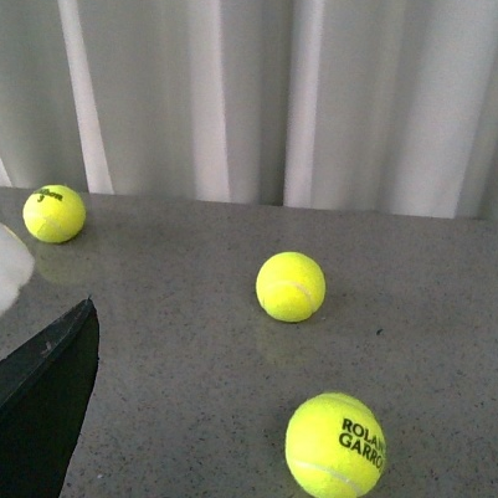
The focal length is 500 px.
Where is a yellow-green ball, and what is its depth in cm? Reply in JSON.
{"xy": [52, 212], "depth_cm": 55.6}
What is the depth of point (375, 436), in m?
0.314
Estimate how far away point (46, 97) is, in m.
0.654
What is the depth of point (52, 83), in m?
0.643
